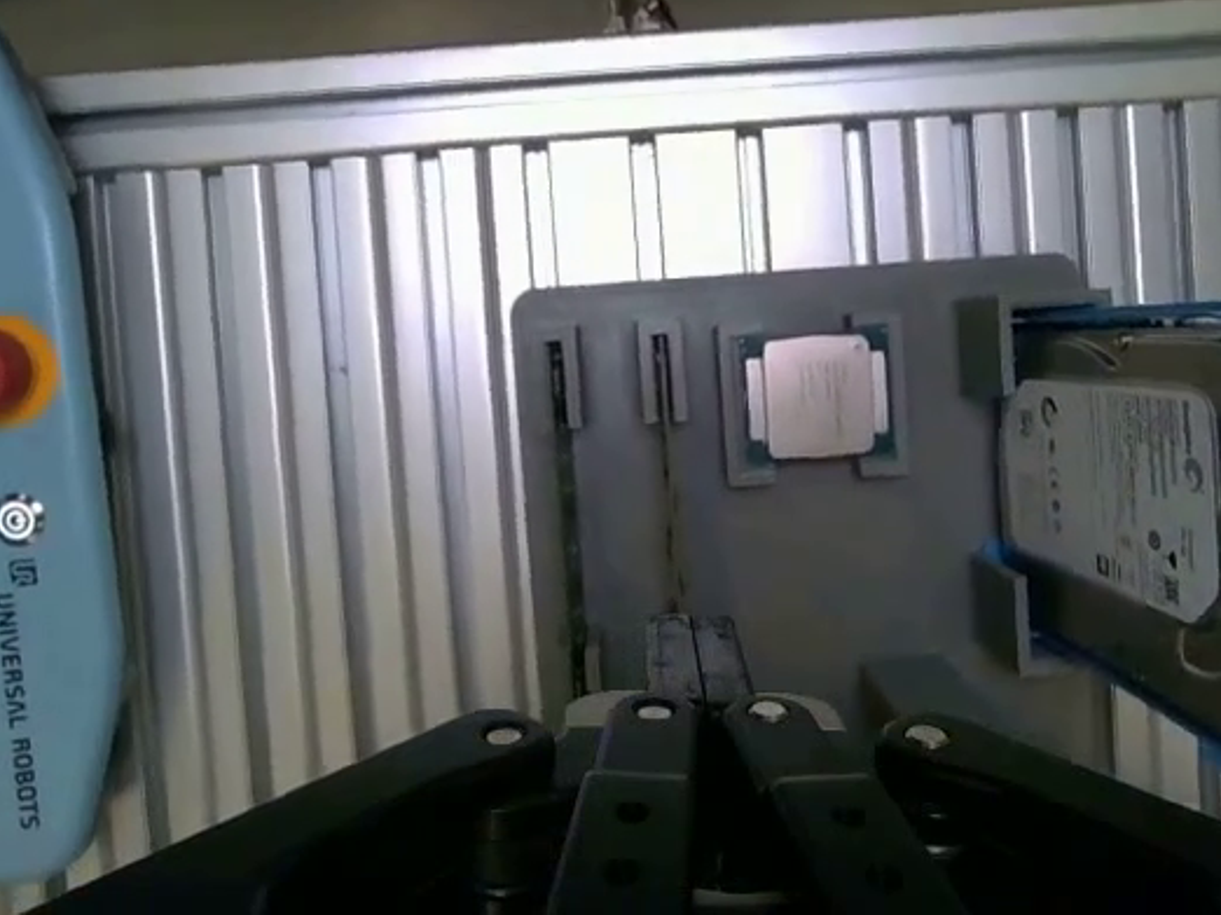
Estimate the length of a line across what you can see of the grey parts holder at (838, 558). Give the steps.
Real size ≈ 17.2 cm
Edge pixels: (530, 536), (997, 512)
Size in pixels = √((997 - 530)² + (536 - 512)²) = 468 px
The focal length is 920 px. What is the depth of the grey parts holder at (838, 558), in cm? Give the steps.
Depth = focal length × real size / size in pixels = 920 × 17.2 / 468 = 33.8 cm
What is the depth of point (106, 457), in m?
0.343
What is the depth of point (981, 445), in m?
0.336
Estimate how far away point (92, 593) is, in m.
0.303
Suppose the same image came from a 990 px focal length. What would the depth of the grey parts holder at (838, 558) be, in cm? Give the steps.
Depth = focal length × real size / size in pixels = 990 × 17.2 / 468 = 36.4 cm
